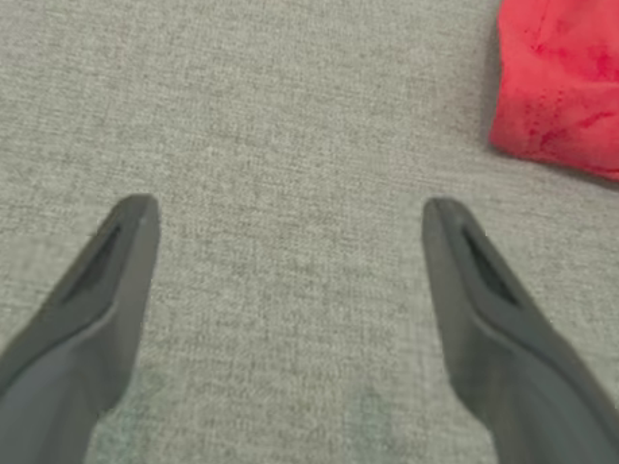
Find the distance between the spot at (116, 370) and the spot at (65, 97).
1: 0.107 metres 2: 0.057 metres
1

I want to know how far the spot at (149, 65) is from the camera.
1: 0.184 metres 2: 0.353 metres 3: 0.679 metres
1

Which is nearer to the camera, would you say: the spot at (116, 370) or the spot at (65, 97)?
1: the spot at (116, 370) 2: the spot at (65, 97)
1

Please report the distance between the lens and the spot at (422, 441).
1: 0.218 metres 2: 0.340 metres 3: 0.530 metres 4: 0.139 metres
4

